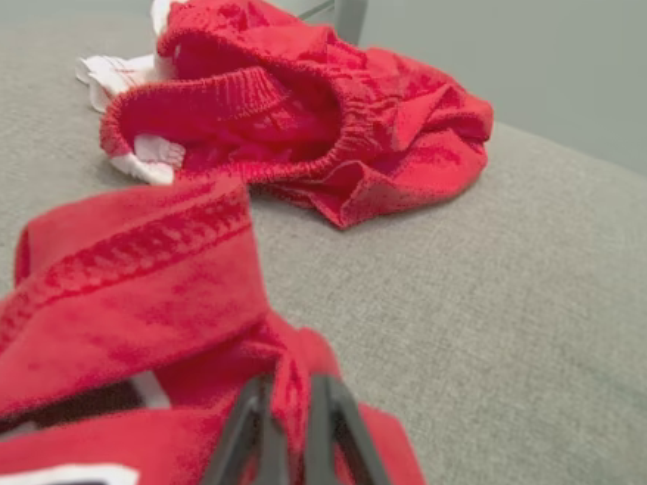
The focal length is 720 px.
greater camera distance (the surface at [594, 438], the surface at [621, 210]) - The surface at [621, 210].
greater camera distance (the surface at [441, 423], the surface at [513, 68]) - The surface at [513, 68].
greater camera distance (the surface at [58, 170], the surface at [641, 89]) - The surface at [641, 89].
